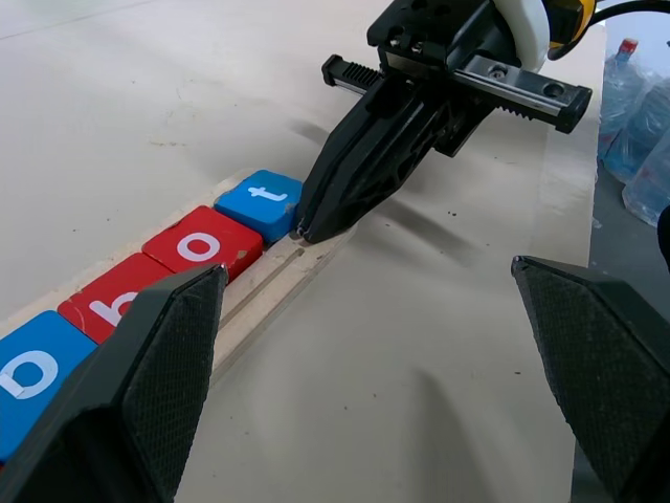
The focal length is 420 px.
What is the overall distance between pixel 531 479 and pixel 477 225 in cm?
11.1

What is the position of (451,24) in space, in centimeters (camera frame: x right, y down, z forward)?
(4.1, -8.2, 14.6)

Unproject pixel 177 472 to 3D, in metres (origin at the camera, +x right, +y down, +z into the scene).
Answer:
(-0.028, 0.039, 0.071)

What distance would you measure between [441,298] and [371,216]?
2.02 inches

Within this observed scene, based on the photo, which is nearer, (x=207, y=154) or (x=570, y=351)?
(x=570, y=351)

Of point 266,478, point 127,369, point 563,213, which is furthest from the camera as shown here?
point 563,213

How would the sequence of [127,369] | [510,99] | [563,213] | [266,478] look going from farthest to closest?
[563,213], [510,99], [266,478], [127,369]

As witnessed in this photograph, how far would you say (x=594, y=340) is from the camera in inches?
2.80

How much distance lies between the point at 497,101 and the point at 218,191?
0.389 ft

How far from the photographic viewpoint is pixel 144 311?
2.86 inches

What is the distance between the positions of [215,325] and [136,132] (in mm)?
168

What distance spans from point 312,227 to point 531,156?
0.522ft

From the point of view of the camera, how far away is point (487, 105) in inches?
6.94

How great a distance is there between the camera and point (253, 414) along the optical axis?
0.12 m

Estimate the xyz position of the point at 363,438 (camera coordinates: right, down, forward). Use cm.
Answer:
(0.8, 5.4, 11.9)

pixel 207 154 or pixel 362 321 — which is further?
pixel 207 154

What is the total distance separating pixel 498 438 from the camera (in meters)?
0.12

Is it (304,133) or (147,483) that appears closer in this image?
(147,483)

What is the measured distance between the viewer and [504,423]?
0.13m

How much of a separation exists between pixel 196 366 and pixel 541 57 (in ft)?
0.56

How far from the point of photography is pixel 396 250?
0.18 metres

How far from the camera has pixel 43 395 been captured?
0.355 feet

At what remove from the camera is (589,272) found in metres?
0.08
